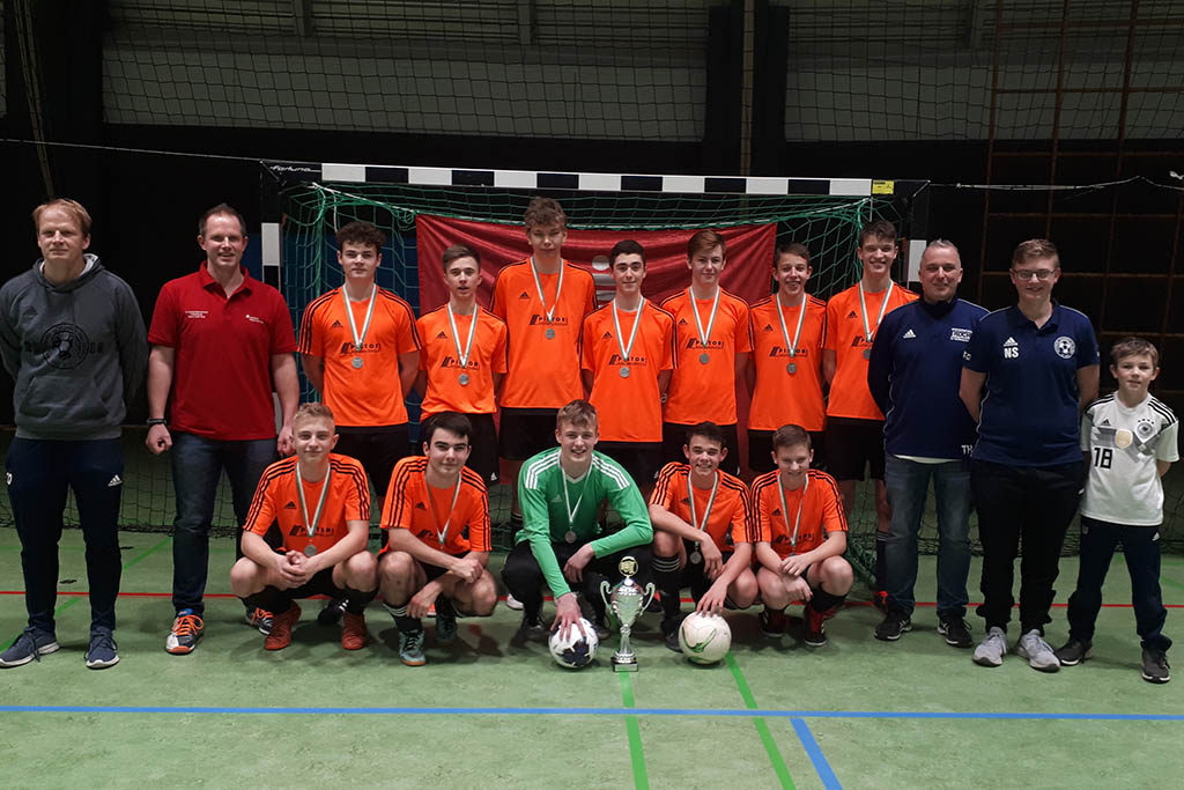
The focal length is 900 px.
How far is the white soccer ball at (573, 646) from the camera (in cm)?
347.3
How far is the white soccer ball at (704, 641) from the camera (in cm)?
353.5
